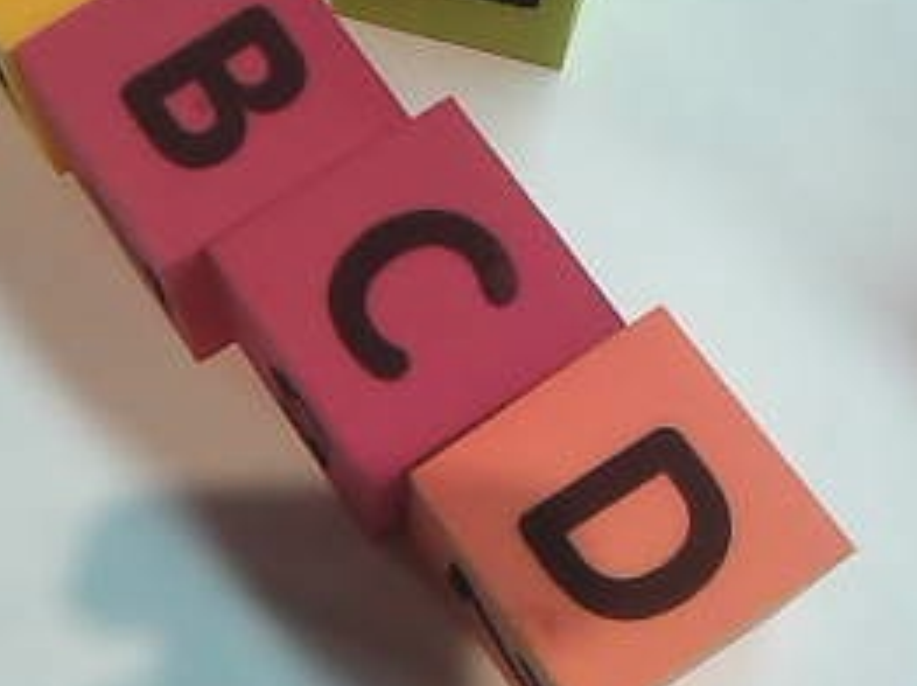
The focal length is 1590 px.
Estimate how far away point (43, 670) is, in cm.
30.1
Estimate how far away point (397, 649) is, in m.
0.297
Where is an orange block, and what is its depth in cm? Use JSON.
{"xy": [614, 530], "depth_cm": 24.8}
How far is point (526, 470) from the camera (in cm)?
25.2
